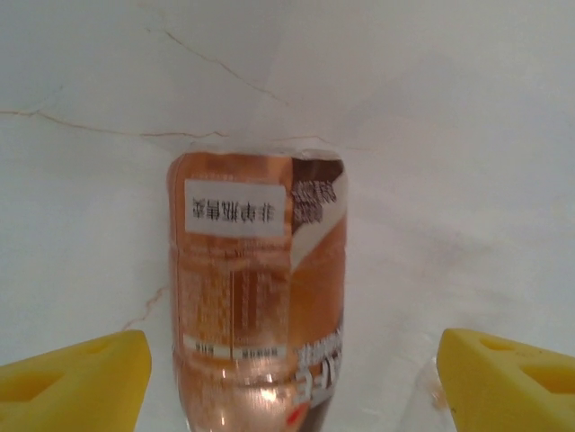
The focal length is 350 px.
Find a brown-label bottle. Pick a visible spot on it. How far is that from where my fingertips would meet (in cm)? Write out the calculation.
Where the fingertips would meet: pixel (294, 347), depth: about 9.4 cm
Brown-label bottle: pixel (258, 222), depth: about 9.0 cm
Forward = object depth - fingertip depth = 9.0 - 9.4 = -0.4 cm
Right of the fingertips: about -0.9 cm
Down from the fingertips: about -3.3 cm
Straight-line distance = sqrt(forward^2 + right^2 + down^2) = sqrt((-0.4)^2 + (-0.9)^2 + (-3.3)^2) = 3.4 cm
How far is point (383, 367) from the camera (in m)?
0.165
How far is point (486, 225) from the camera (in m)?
0.175
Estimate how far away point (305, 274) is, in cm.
9.8
